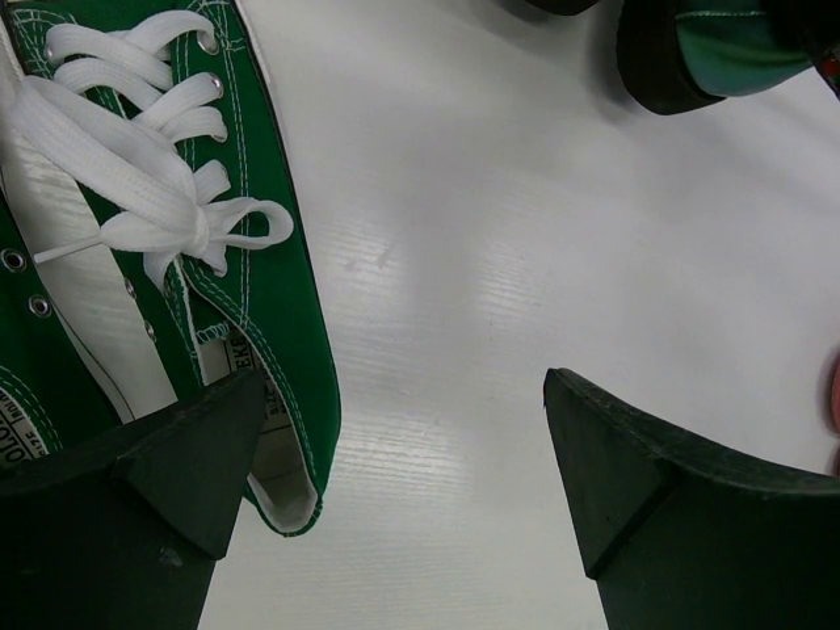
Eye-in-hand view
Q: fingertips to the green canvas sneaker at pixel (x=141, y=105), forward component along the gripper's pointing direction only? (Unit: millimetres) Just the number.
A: 84
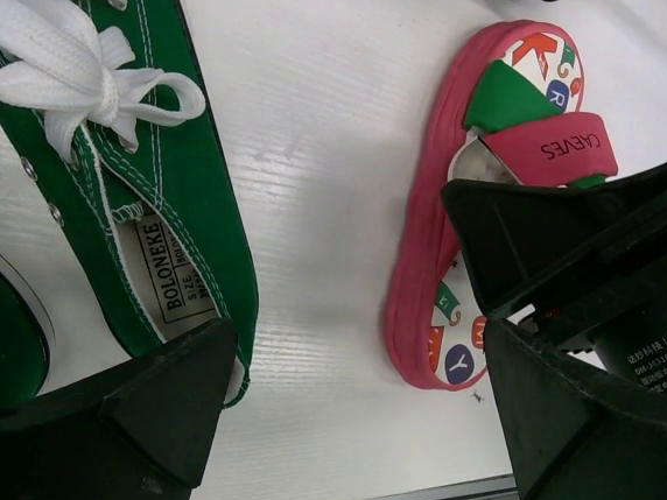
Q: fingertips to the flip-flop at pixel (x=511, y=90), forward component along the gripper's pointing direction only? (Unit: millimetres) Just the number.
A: 169
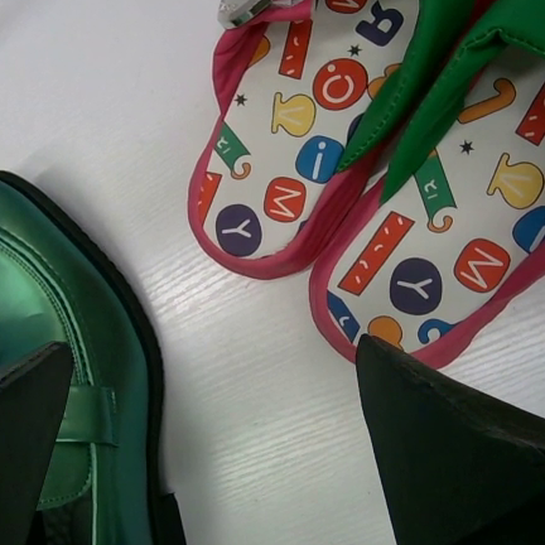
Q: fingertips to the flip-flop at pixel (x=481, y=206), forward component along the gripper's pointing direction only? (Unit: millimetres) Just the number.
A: 88
